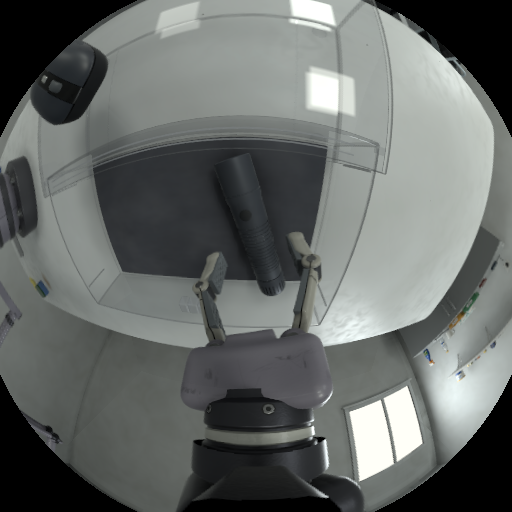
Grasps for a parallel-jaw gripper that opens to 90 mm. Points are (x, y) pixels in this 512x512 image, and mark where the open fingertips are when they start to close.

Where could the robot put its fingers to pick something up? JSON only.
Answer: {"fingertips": [[232, 236], [280, 223]]}

